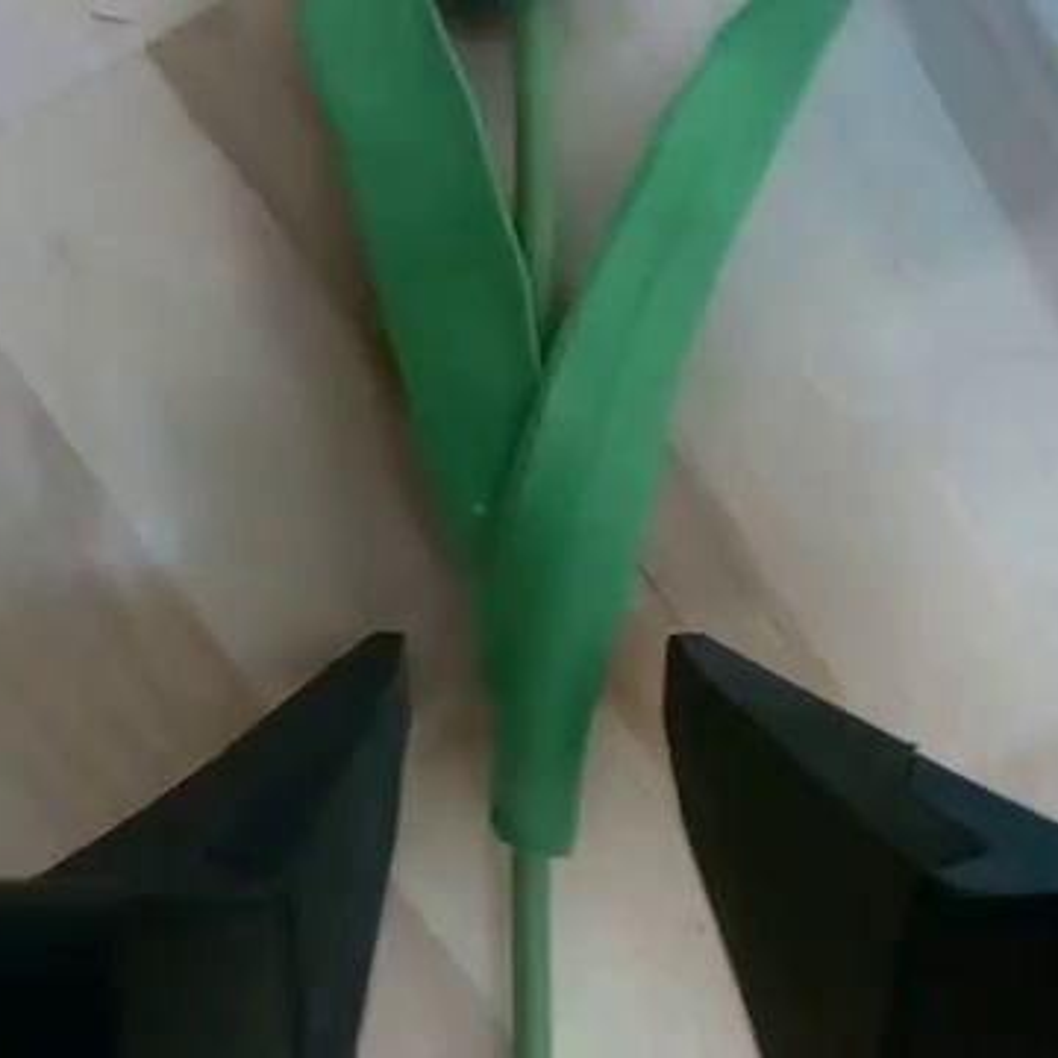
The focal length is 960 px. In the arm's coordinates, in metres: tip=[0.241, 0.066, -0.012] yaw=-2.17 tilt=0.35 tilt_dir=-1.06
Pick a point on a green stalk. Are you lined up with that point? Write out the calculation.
Green stalk: at (530, 912)
Going straight down, the gripper lands at: (560, 685)
Gap right in the image ≈ -0.002 m
Gap up in the image ≈ -0.028 m
Image right, in the arm's axes = (cos(yaw), sin(yaw)) = (cos(-2.17), sin(-2.17)) = (-0.564, -0.826)
Image up, in the arm's axes = (-sin(yaw), cos(yaw)) = (0.826, -0.564)
Move = gap right × image right + gap up × image up = -0.002 × (-0.564, -0.826) + (-0.028) × (0.826, -0.564) = (-0.022, 0.017) m
New position = tip + move = (0.241, 0.066) + (-0.022, 0.017) = (0.219, 0.083) m
Length of the move = √((-0.022)² + 0.017²) = 0.028 m
Lined up (within 0.02 m)? 0.028 ≥ 0.02, so no
